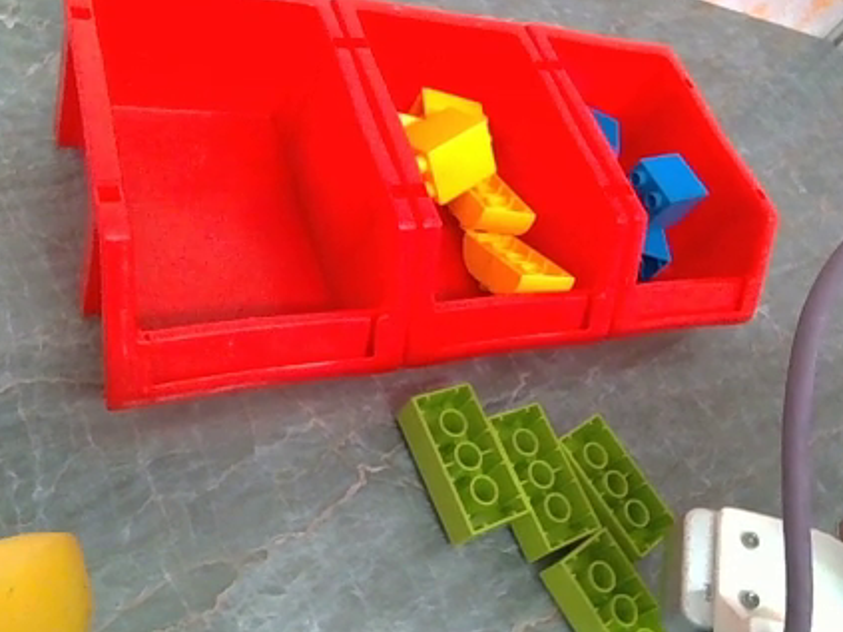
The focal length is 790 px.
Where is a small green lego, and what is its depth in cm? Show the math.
Pixel: (561, 517)
Opposite edges: (504, 413), (564, 546)
Apparent size = sqrt((564 - 504)^2 + (546 - 413)^2) = 146 px
Actual size: about 6.4 cm
Depth = focal length * actual size / apparent size = 790 * 6.4 / 146 = 34.6 cm
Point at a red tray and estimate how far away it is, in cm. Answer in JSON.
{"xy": [274, 246], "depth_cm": 37.9}
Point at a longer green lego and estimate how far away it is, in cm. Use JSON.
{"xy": [596, 587], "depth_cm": 33.0}
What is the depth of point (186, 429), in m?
0.314
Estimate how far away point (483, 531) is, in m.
0.324
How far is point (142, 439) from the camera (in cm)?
30.4
